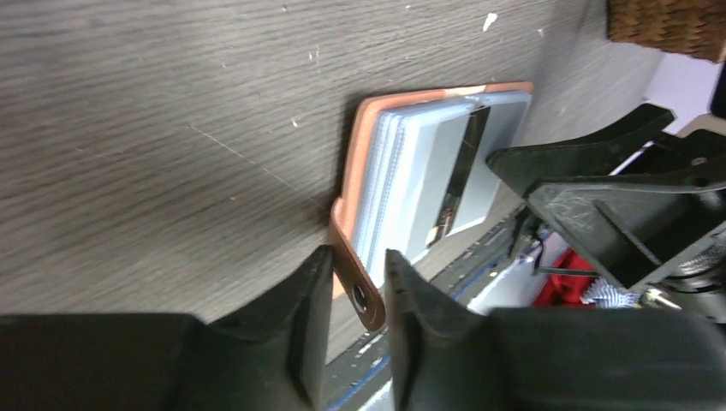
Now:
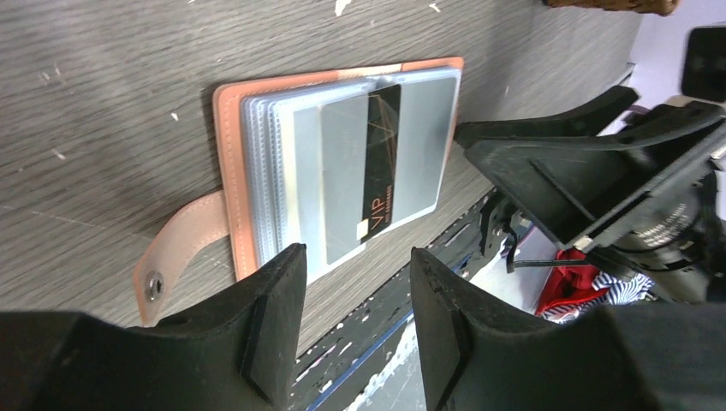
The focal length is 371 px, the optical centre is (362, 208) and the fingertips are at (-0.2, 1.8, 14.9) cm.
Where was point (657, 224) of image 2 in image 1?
[700, 255]
